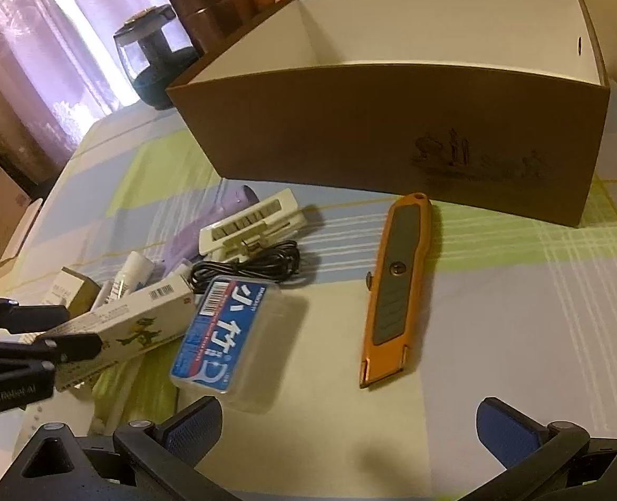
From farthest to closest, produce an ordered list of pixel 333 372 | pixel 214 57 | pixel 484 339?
pixel 214 57 → pixel 333 372 → pixel 484 339

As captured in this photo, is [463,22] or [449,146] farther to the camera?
[463,22]

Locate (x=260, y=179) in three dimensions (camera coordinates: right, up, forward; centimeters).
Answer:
(-4.7, 6.9, 37.7)

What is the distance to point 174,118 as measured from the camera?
22.05 inches

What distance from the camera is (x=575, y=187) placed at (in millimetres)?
212

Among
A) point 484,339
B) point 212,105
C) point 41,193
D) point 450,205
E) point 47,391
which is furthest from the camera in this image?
point 41,193

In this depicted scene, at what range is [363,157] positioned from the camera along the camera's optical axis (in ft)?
0.957

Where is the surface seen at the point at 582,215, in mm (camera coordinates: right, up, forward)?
(201, 33, 242)

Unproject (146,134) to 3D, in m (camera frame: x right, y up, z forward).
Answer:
(-0.252, 0.186, 0.562)

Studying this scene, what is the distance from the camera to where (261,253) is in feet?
0.967

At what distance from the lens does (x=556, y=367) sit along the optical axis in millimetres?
188

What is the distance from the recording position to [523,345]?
203 mm

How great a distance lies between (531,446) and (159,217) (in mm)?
405

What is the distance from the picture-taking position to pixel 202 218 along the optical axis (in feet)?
1.111

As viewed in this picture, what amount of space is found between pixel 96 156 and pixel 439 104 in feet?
1.909

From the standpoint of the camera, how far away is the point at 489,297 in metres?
0.230

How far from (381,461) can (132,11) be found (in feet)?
5.497

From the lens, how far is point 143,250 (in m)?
0.382

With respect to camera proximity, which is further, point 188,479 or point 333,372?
point 333,372

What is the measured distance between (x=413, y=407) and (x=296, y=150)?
21.6cm

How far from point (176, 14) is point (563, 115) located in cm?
54.1

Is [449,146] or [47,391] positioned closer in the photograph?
[47,391]

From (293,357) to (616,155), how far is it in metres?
0.323
